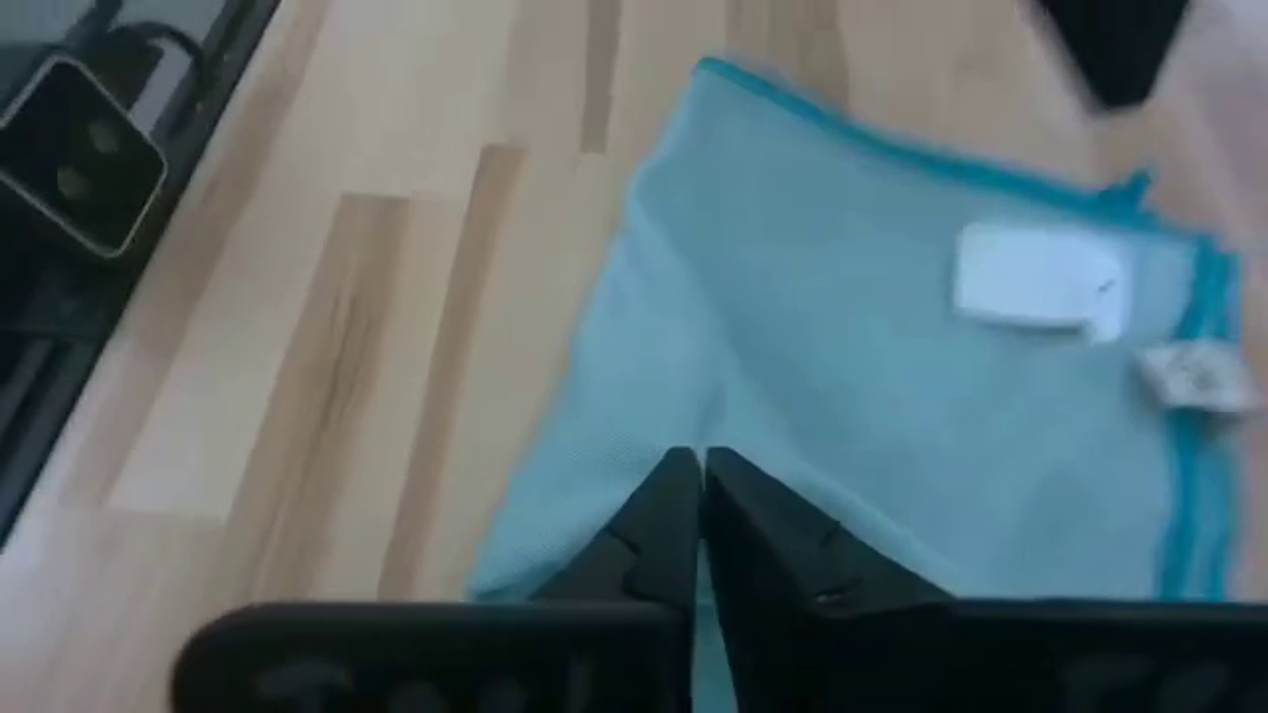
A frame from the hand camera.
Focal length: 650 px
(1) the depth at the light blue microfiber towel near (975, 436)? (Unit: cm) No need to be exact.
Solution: 18 centimeters
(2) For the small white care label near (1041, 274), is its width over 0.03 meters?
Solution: yep
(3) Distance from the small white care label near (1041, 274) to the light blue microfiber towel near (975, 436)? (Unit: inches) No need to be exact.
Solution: 3 inches
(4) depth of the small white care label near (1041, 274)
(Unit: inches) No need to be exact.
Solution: 8 inches
